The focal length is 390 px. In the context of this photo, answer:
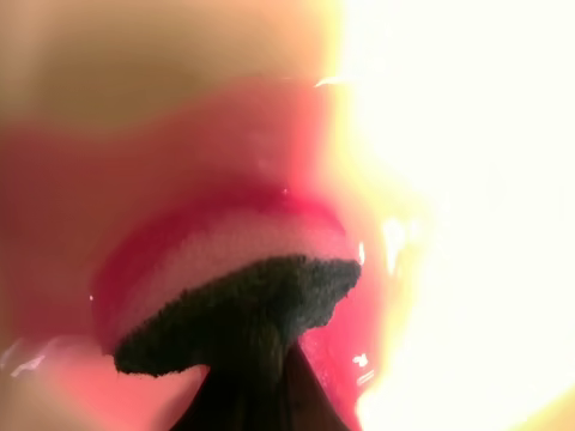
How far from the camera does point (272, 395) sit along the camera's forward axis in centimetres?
6.9

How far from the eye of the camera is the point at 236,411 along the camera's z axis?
0.063 metres

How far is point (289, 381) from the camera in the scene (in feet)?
0.232

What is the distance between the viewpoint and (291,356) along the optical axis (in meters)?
0.079

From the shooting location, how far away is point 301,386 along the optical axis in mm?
68

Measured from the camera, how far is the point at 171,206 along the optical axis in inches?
3.84

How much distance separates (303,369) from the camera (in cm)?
7.4
